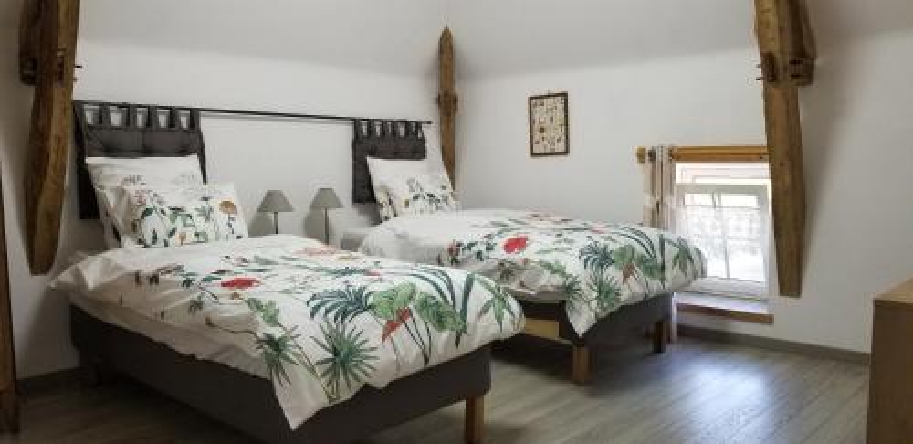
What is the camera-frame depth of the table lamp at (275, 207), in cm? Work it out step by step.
Opposite edges: (269, 189), (276, 233)
True size across the line of sight ≈ 24.6 cm
Apparent size = √((276 - 269)² + (233 - 189)²) = 45 px
Focal length ≈ 690 px
Distance from the camera = focal length · true size / apparent size = 690 · 24.6 / 45 = 377.2 cm
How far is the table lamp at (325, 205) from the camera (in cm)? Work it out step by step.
Opposite edges: (322, 187), (327, 243)
True size across the line of sight ≈ 33.5 cm
Apparent size = √((327 - 322)² + (243 - 187)²) = 56 px
Distance from the camera = focal length · true size / apparent size = 690 · 33.5 / 56 = 412.8 cm
